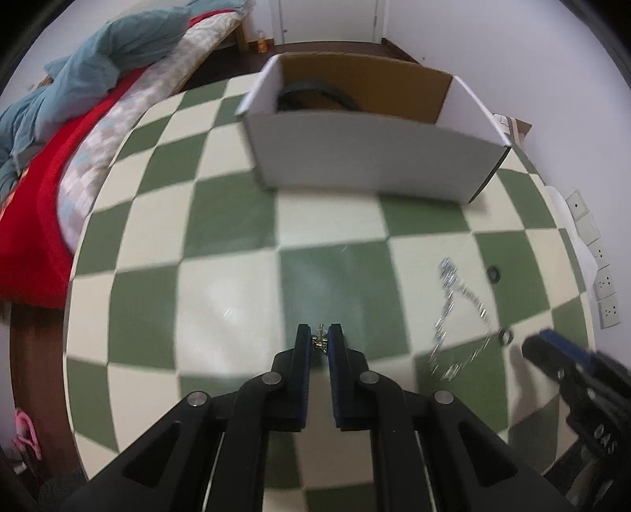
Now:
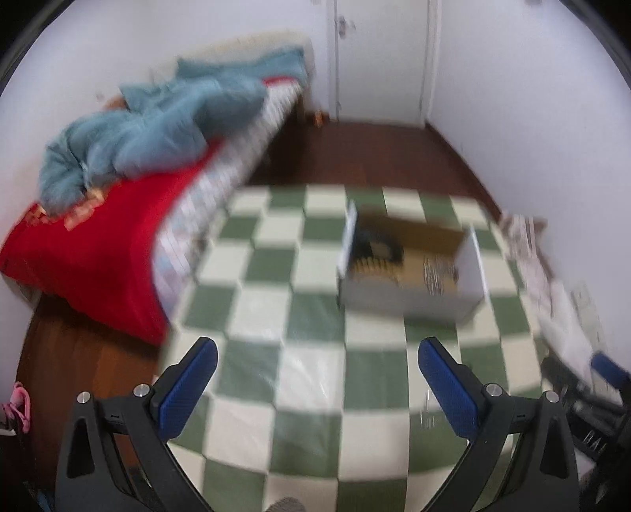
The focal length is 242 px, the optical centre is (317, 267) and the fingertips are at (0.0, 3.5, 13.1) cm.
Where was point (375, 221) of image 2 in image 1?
[312, 65]
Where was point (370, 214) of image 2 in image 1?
[303, 57]
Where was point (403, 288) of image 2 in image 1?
[364, 117]
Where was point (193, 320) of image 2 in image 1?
[81, 263]
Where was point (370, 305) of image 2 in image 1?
[317, 183]
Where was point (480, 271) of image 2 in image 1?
[487, 115]
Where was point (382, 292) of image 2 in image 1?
[329, 134]
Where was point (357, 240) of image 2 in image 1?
[285, 97]
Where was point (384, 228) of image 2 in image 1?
[327, 76]
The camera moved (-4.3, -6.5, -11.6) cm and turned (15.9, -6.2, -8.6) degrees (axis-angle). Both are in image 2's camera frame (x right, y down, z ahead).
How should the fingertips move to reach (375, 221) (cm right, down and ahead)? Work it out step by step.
Match in image 1: (312, 65)
Lens distortion: too large to triangulate
Estimated depth ~ 33.2 cm
Right of the camera ~ 8.2 cm
Down from the camera ~ -6.5 cm
Offset = (right, down, depth) - fingertips = (8.2, -6.5, 33.2) - (0.0, 3.5, 13.1) = (8.2, -10.0, 20.1) cm
Between the fingers? no
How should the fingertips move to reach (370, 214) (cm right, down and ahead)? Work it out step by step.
Match in image 1: (303, 57)
Lens distortion: too large to triangulate
Estimated depth ~ 32.7 cm
Right of the camera ~ 7.4 cm
Down from the camera ~ -7.4 cm
Offset = (right, down, depth) - fingertips = (7.4, -7.4, 32.7) - (0.0, 3.5, 13.1) = (7.4, -10.9, 19.6) cm
Between the fingers? no
